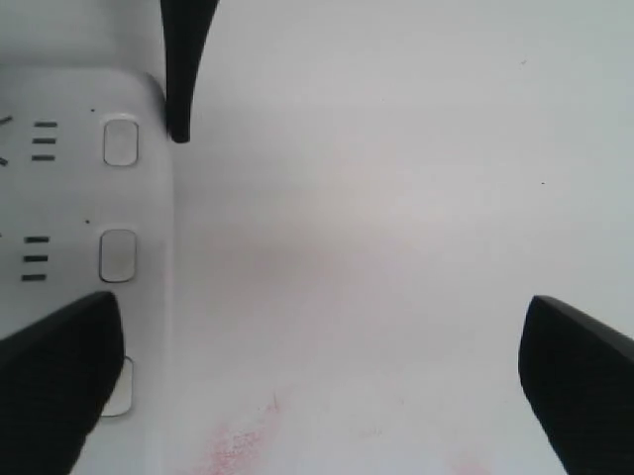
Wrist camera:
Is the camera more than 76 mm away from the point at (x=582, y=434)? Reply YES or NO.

YES.

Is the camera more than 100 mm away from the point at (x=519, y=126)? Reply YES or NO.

YES.

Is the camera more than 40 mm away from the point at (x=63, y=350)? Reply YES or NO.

YES.

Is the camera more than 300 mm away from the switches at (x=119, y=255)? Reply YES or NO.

NO.

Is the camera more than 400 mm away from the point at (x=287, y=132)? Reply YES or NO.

NO.

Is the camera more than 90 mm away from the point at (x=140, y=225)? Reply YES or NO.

YES.

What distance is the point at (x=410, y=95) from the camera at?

About 238 mm.

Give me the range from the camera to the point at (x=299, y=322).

About 201 mm.

